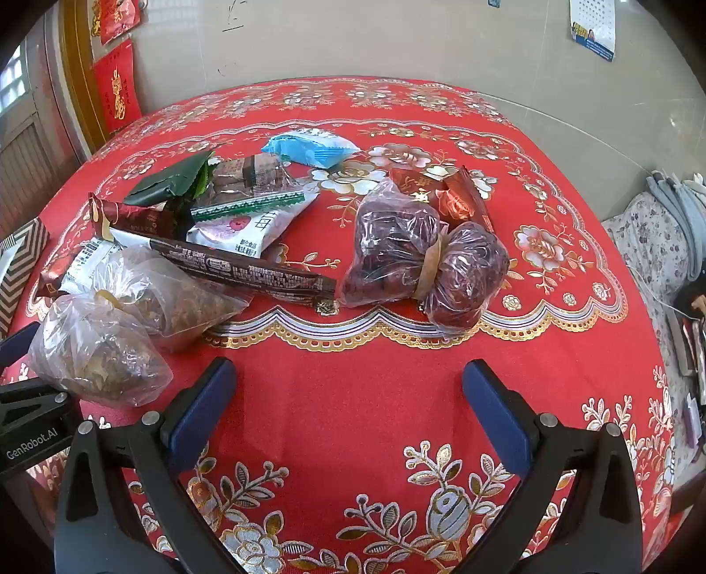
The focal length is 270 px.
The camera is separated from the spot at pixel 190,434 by 2.6 inches.
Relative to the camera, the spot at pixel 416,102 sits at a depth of 13.5 inches.
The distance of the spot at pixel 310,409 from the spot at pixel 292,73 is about 25.4 inches.
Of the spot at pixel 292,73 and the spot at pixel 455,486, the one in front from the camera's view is the spot at pixel 455,486.
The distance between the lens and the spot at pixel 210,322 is 4.6 inches.
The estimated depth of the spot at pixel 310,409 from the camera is 4.2 inches.
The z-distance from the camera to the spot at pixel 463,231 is 4.3 inches.
